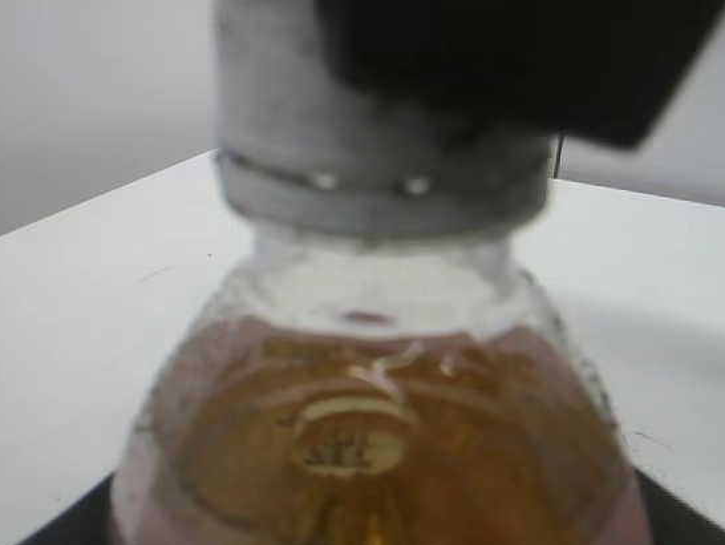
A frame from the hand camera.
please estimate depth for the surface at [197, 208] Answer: Depth: 20.6 inches.
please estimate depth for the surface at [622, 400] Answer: Depth: 12.4 inches.
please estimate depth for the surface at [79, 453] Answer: Depth: 10.9 inches.
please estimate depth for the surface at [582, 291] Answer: Depth: 16.0 inches.
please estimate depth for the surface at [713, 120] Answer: Depth: 20.6 inches.
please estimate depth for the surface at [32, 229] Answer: Depth: 18.8 inches.
